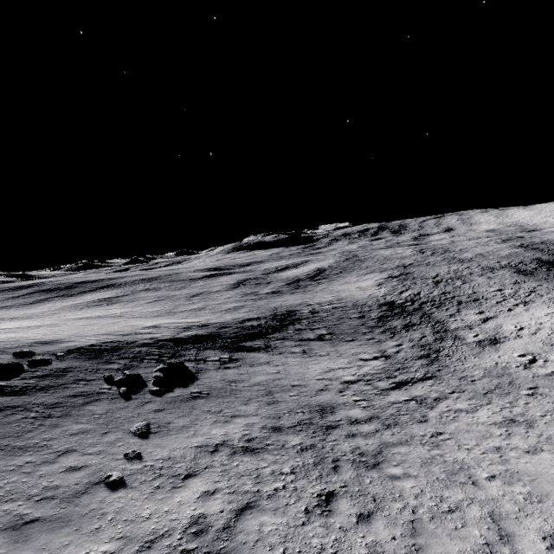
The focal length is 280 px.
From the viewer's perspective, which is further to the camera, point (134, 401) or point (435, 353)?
point (435, 353)

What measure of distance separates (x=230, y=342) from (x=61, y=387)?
1264 cm

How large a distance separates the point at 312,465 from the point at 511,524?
5.17m

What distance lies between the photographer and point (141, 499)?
23.9ft

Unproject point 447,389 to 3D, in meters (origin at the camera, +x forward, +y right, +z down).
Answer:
(15.67, 9.67, 6.39)

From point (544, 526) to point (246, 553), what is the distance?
7.31 meters

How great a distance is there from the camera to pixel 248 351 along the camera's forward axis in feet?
73.5

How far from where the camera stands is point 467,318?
28000 mm

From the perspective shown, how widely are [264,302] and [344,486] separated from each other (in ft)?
114

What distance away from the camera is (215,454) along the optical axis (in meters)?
9.47

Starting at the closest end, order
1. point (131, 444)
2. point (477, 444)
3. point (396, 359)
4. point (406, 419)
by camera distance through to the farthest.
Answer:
point (131, 444) < point (477, 444) < point (406, 419) < point (396, 359)

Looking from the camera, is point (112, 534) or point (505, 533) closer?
point (112, 534)

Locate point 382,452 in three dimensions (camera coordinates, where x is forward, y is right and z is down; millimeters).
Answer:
(10031, 3809, 6348)

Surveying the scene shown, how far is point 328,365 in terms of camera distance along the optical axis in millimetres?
19797

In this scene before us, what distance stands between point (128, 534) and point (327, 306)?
108 feet

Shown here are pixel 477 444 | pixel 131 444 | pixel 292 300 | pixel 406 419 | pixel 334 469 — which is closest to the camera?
pixel 334 469

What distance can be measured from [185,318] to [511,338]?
3224cm

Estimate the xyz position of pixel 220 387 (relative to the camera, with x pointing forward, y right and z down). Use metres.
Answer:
(15.55, -3.18, 6.19)

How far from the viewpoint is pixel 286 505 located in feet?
24.1

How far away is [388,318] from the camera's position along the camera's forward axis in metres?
31.0

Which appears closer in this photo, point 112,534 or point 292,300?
point 112,534

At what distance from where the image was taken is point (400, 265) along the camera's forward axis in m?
61.6

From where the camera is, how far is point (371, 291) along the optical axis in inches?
1732
